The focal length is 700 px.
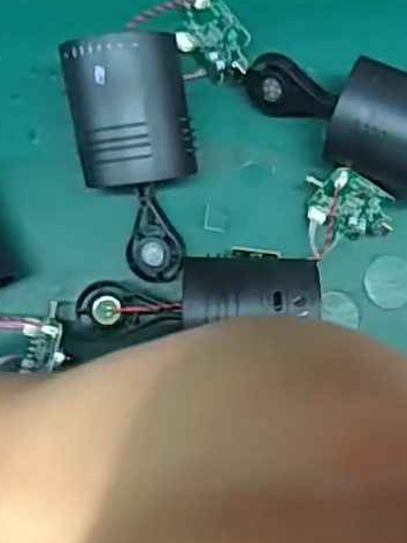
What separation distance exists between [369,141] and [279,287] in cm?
8.3

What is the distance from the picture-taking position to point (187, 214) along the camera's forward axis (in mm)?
380

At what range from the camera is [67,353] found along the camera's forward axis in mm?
365

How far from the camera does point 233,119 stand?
38.5 cm

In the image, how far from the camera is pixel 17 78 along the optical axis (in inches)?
15.30

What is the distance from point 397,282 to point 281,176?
88 millimetres

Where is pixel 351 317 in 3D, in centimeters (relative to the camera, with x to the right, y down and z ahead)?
(8.2, 2.5, 37.6)

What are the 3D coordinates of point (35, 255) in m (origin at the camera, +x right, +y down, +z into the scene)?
(-0.087, -0.008, 0.384)

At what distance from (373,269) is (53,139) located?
0.185 meters

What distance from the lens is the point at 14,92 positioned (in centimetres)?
38.7

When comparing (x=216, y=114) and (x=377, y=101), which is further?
(x=216, y=114)

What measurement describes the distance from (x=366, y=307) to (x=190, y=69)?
0.161 metres

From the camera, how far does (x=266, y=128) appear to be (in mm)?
384

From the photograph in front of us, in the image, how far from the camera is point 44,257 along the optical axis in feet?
1.264

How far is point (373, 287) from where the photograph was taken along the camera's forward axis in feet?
1.245

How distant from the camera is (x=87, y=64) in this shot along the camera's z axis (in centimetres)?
32.6

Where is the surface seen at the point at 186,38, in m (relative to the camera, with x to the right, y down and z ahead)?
(-0.007, -0.122, 0.380)

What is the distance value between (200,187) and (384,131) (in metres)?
0.105

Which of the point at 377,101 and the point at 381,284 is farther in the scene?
the point at 381,284

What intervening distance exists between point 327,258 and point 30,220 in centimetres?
15.9
